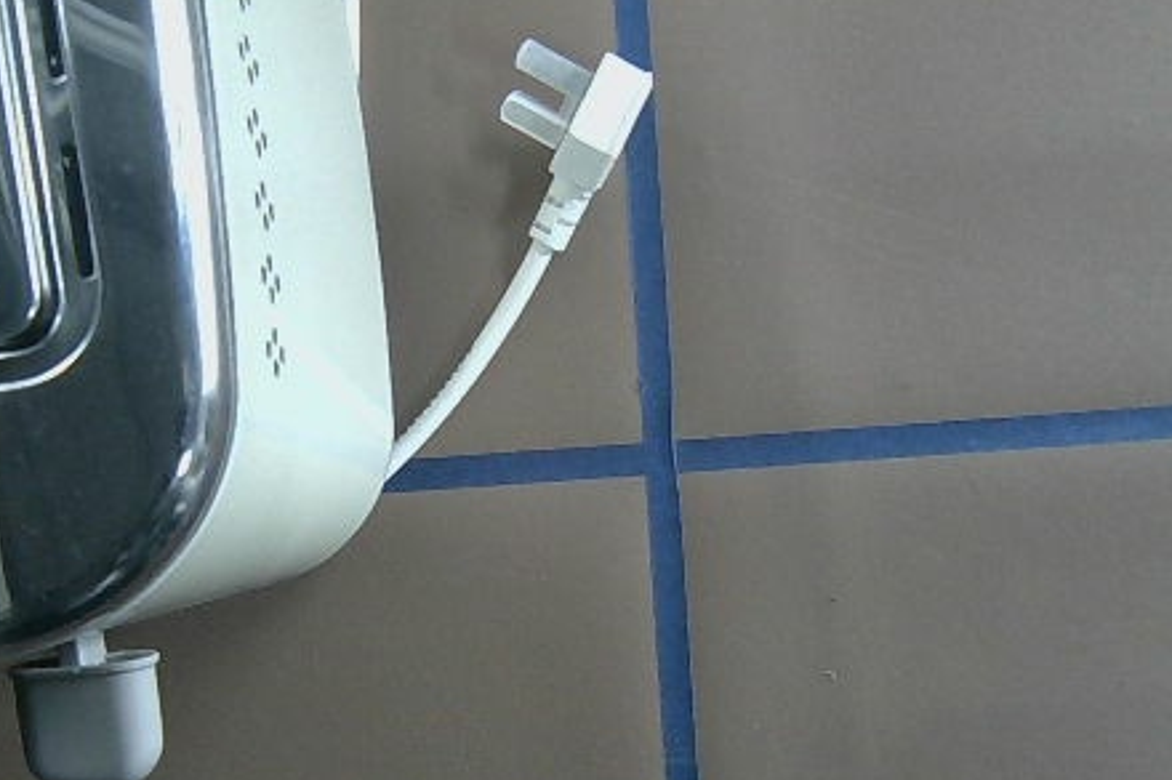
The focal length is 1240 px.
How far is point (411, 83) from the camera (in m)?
0.37
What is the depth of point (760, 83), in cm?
36.7
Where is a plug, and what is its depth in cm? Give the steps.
Pixel: (587, 131)
Opposite edges: (502, 115), (611, 166)
Size in pixels = sqrt((611 - 502)^2 + (166 - 115)^2) = 120 px
Physical size: about 3.4 cm
Distance = focal length * physical size / size in pixels = 1240 * 3.4 / 120 = 35.1 cm
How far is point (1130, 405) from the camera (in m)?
0.37
